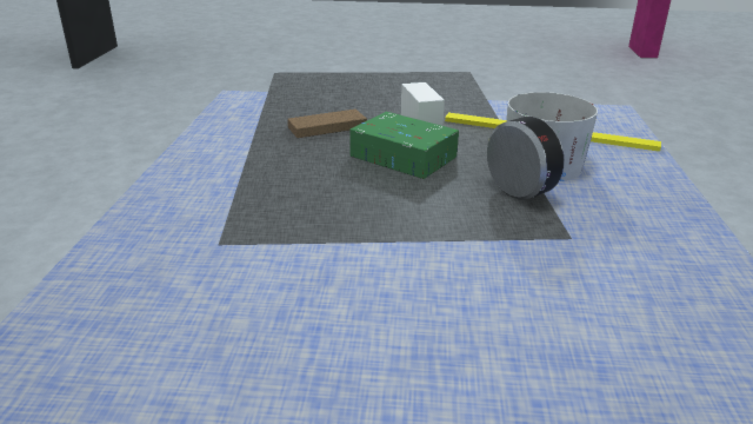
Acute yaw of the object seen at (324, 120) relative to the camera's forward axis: 66°
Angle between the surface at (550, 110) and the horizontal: 87°
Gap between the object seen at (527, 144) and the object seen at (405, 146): 6 cm
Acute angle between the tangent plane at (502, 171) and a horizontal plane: 90°
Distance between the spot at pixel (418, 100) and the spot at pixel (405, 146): 11 cm
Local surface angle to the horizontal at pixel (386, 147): 90°
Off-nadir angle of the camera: 61°
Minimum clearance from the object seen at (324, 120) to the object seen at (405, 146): 4 cm
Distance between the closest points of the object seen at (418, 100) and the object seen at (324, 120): 5 cm
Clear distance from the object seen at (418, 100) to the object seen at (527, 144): 13 cm
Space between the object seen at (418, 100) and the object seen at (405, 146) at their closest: 2 cm
